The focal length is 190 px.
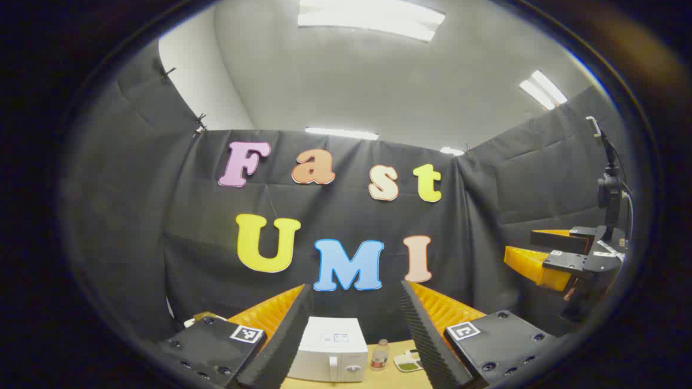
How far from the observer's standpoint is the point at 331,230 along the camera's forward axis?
1.007 m

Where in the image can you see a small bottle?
[380, 356]

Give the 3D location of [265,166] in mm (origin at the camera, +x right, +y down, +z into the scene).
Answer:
(-518, -204, 1123)

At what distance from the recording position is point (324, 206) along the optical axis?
105.5cm

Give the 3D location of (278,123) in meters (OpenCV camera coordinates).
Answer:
(-1.348, -1.600, 3.337)

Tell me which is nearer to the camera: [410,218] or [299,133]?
[410,218]

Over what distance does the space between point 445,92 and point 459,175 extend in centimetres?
174.1

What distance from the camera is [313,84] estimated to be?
7.869 feet

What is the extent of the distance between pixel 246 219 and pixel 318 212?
1.372 ft

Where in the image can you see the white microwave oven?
(330, 351)

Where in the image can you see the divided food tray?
(408, 361)

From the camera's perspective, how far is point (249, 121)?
306.2cm

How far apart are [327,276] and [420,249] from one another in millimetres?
557

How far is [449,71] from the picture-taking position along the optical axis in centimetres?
161.8

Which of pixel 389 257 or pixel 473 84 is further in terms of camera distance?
pixel 473 84

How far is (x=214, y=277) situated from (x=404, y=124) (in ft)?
11.254

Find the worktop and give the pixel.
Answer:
(390,386)

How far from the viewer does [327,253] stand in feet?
3.127

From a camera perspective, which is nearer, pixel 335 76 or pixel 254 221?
pixel 254 221

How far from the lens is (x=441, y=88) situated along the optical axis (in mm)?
1966

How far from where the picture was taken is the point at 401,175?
1.199 m
